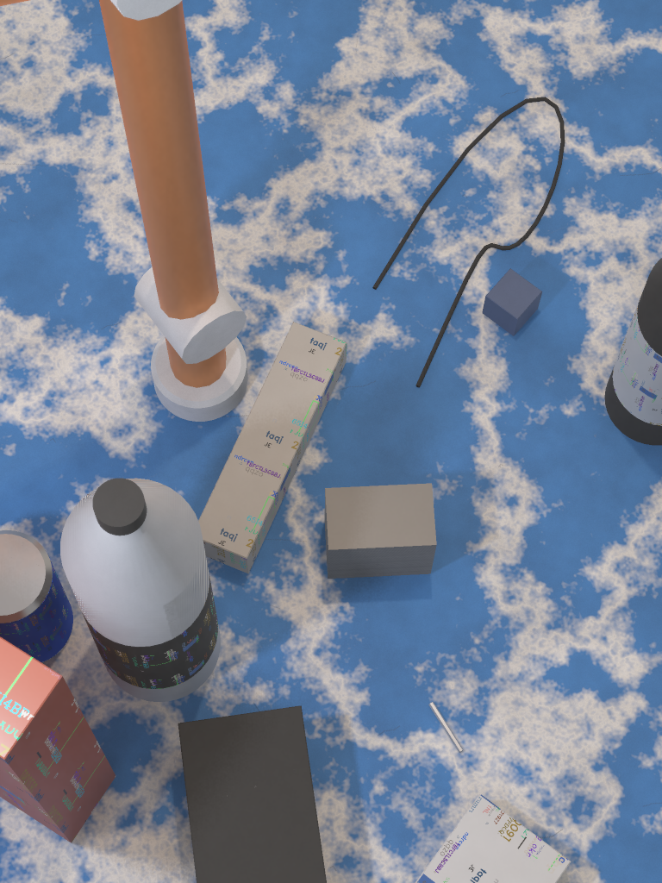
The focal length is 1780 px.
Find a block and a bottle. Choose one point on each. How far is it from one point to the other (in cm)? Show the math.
Block: at (379, 530), depth ≈ 127.6 cm
Bottle: at (143, 586), depth ≈ 107.1 cm
Gap in the image plane ≈ 15.0 cm
Depth gap = 127.6 - 107.1 = 20.5 cm
Distance = sqrt(gap in the image plane^2 + depth gap^2) = sqrt(15.0^2 + 20.5^2) = 25.4 cm
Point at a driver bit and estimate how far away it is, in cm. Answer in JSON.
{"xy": [446, 727], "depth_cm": 129.1}
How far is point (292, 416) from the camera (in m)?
1.343
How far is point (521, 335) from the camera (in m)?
1.411
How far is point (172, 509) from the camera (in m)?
1.082
